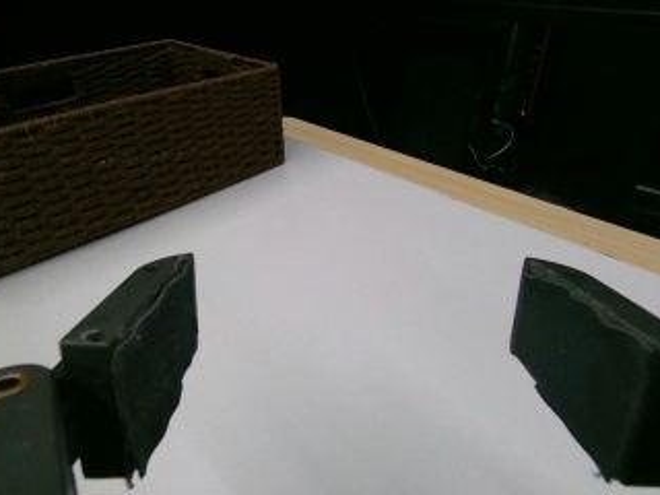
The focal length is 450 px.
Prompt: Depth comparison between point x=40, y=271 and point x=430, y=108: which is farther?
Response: Point x=430, y=108 sits farther back.

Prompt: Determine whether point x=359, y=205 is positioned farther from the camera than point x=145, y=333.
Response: yes

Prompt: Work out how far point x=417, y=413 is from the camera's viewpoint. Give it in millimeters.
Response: Close to 276 millimeters.

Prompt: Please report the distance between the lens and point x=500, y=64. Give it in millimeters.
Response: It's about 1640 millimeters away.

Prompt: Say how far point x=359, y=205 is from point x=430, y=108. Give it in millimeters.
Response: Roughly 1239 millimeters in a straight line.

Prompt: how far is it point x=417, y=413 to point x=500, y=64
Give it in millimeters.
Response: roughly 1660 millimeters

